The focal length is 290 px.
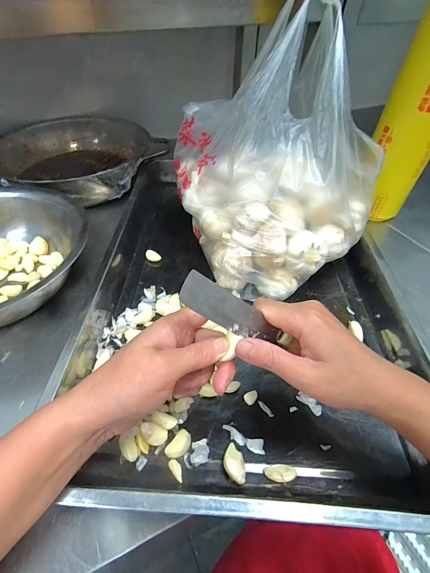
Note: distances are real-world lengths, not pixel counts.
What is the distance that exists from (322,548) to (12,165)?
0.847m

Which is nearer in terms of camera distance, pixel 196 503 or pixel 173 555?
pixel 196 503

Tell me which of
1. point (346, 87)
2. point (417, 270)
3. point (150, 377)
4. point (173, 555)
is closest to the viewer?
point (150, 377)

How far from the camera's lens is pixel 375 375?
0.221 meters

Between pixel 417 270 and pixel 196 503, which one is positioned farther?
pixel 417 270

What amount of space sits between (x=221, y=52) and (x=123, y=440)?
3.954 feet

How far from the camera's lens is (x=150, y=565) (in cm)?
80.9

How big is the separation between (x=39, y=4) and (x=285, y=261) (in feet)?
3.497

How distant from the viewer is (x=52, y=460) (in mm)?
192

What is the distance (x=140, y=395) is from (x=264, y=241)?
0.815ft

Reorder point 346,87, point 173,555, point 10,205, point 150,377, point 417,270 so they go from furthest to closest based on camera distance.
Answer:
point 173,555 → point 417,270 → point 10,205 → point 346,87 → point 150,377

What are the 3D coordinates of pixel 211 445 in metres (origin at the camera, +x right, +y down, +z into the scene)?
(-0.004, 0.156, 0.289)

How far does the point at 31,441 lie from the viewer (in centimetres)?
18.6

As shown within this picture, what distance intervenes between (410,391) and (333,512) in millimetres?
106

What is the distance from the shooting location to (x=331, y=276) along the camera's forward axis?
46.8 centimetres

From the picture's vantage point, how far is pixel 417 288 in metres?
0.458

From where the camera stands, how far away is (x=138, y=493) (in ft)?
0.728

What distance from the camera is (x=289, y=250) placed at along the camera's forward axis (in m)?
0.381

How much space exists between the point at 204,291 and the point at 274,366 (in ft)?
0.257

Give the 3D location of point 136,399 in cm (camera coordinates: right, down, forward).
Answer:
(-5.2, 7.4, 19.0)

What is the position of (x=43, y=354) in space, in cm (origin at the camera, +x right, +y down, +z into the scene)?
(-21.2, 8.3, 35.1)

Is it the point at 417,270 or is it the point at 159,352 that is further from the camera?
the point at 417,270

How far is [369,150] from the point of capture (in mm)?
370
